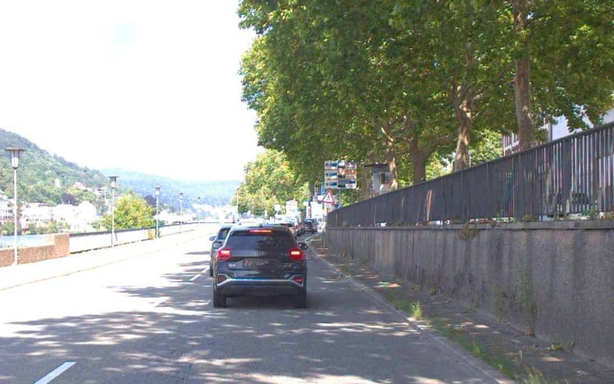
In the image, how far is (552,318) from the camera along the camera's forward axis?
1114cm

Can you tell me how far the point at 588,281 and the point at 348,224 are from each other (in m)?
33.1

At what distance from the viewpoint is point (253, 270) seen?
1619cm

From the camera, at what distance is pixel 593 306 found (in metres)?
9.80

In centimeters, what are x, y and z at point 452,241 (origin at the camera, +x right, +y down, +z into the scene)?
(284, 93, 1754)

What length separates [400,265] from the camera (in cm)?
2430

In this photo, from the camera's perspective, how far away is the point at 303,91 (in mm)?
40367

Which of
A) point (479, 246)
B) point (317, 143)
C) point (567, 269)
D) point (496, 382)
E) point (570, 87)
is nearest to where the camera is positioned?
point (496, 382)

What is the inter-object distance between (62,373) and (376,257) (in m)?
21.2

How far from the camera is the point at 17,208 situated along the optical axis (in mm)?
33582

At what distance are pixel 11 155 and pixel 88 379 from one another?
87.3 ft

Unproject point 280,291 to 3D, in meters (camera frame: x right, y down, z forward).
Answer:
(-0.48, 1.72, 16.22)

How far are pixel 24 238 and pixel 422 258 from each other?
75.0 ft

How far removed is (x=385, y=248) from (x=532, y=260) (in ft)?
51.3

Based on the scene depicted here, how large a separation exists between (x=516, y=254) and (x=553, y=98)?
27558 millimetres

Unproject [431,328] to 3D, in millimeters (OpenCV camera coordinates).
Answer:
(1776, 1869, 12759)

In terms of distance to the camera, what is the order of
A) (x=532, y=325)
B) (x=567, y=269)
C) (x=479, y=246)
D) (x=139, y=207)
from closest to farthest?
1. (x=567, y=269)
2. (x=532, y=325)
3. (x=479, y=246)
4. (x=139, y=207)

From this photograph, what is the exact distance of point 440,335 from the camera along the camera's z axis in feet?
39.7

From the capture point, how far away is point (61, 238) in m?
40.9

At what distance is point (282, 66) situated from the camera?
37918 millimetres

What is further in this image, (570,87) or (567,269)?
(570,87)

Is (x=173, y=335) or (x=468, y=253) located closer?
(x=173, y=335)

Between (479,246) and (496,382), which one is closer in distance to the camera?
(496,382)
